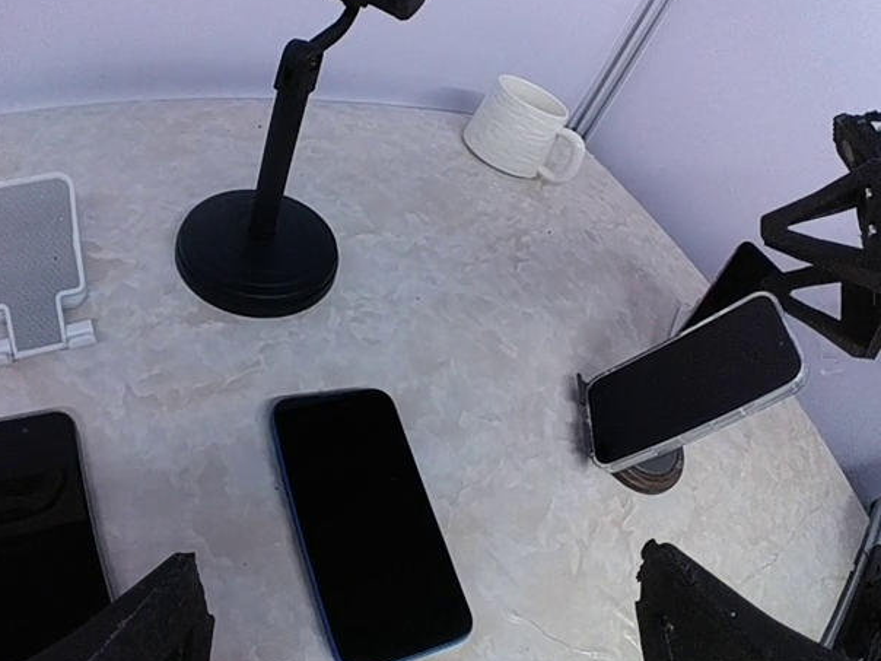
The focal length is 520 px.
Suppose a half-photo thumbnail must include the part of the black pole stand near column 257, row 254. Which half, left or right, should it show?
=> left
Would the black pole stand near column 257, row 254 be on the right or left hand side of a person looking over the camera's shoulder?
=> left
